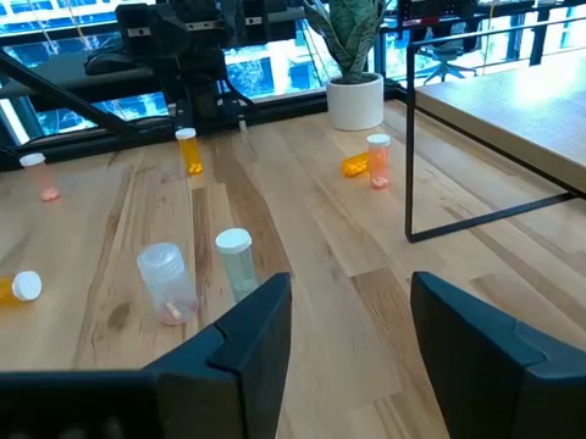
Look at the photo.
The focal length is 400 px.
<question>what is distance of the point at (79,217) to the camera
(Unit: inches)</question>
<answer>roughly 20.2 in</answer>
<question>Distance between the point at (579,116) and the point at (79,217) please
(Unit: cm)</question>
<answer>roughly 52.8 cm</answer>
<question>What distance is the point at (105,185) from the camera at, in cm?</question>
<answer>roughly 59.0 cm</answer>
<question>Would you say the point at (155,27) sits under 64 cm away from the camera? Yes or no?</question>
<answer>yes</answer>
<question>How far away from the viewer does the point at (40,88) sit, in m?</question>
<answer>roughly 0.650 m</answer>
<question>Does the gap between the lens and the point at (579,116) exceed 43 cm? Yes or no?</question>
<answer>no</answer>
